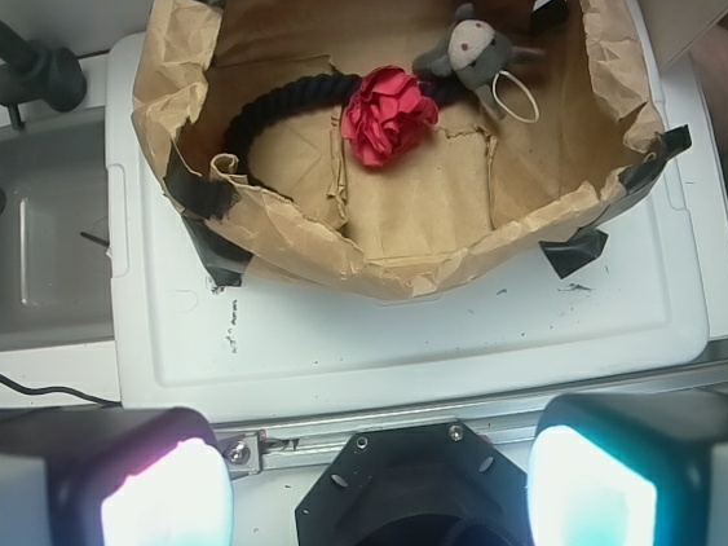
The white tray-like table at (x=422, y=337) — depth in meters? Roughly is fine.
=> 0.29 meters.
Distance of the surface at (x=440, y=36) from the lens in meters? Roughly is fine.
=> 0.31 meters.
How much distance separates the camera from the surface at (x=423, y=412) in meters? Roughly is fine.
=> 0.28 meters.
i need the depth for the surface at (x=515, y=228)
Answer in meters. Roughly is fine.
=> 0.17 meters.
